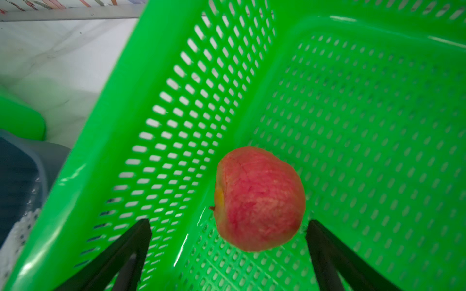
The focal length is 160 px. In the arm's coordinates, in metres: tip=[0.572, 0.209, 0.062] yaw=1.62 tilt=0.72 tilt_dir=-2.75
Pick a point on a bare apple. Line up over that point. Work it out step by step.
Bare apple: pixel (259, 198)
Going straight down, the gripper lands at: (228, 232)
Error right in the image ≈ 0.020 m
Error up in the image ≈ 0.020 m
Image right, in the arm's axes = (cos(yaw), sin(yaw)) = (cos(1.62), sin(1.62)) = (-0.049, 0.999)
Image up, in the arm's axes = (-sin(yaw), cos(yaw)) = (-0.999, -0.049)
Move = error right · image right + error up · image up = 0.020 · (-0.049, 0.999) + 0.020 · (-0.999, -0.049) = (-0.021, 0.019) m
Target = tip + move = (0.572, 0.209) + (-0.021, 0.019) = (0.551, 0.228) m
Length of the move = √((-0.021)² + 0.019²) = 0.028 m
Lined up before the move (within 0.02 m)? 0.028 ≥ 0.02, so no
